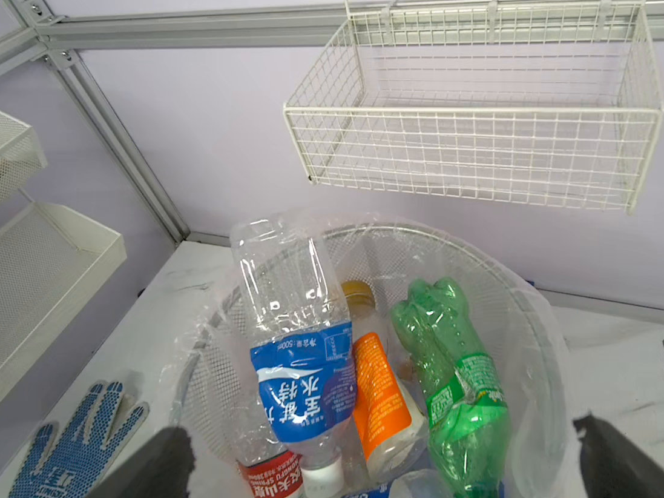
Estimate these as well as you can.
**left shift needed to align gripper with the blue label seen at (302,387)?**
Yes.

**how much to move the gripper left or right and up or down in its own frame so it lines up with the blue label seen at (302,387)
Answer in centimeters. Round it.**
Left by 5cm; down by 15cm.

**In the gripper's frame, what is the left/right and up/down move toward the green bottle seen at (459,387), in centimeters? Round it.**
Right by 5cm; down by 13cm.

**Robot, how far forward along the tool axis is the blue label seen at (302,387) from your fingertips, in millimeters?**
149mm.

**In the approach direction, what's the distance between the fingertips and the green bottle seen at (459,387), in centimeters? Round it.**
12cm.

